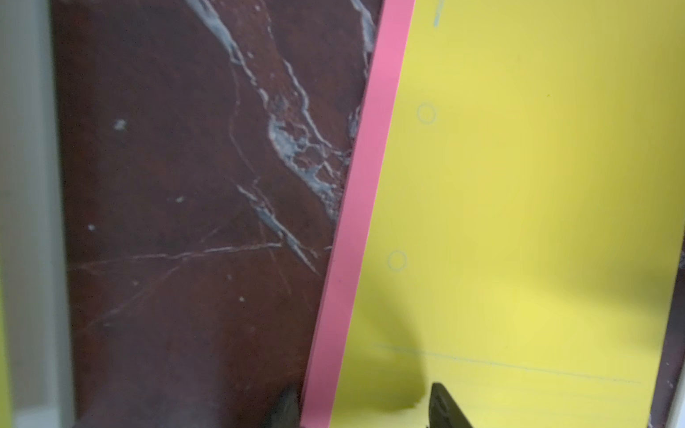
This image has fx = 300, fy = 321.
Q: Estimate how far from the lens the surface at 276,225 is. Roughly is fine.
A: Approximately 10 cm.
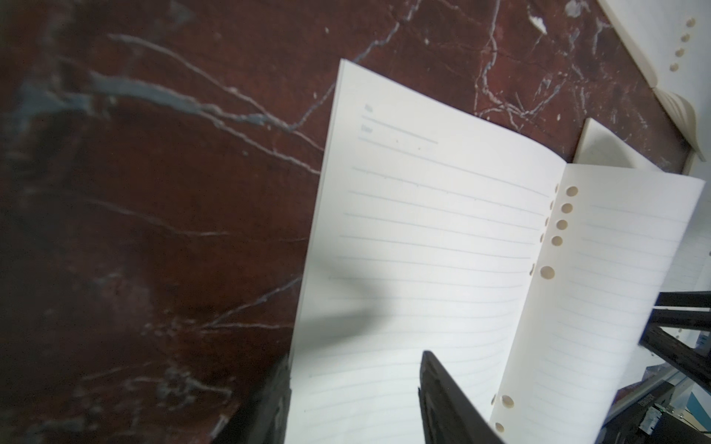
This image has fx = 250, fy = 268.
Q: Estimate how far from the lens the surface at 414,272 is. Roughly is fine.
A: Approximately 12 cm.
